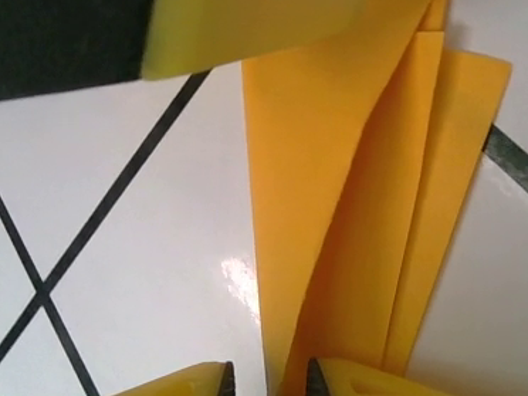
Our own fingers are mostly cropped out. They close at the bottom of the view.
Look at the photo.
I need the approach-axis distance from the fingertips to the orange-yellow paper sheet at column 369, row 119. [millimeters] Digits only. 19
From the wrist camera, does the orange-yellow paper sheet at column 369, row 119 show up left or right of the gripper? right
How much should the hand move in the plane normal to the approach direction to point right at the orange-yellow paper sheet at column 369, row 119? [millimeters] 16 to the right, then 41 up
